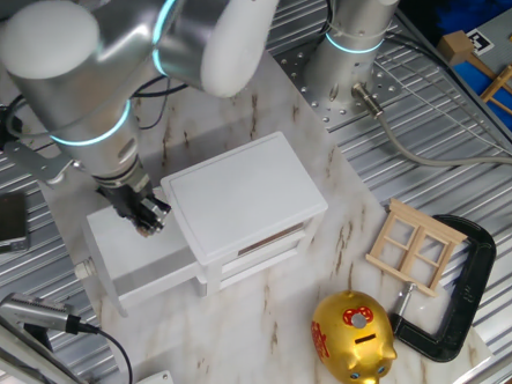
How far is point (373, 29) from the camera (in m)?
1.024
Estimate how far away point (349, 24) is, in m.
1.023
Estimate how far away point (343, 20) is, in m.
1.024
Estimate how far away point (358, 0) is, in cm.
97.1
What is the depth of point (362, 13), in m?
0.988
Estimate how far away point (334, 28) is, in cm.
105.8
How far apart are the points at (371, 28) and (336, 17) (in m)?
0.069
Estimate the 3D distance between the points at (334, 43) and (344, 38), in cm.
3.2
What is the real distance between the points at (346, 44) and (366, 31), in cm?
5.2
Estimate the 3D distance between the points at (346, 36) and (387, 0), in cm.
11.2
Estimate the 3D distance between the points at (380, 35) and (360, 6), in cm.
10.4
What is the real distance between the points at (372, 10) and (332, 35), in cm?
11.2
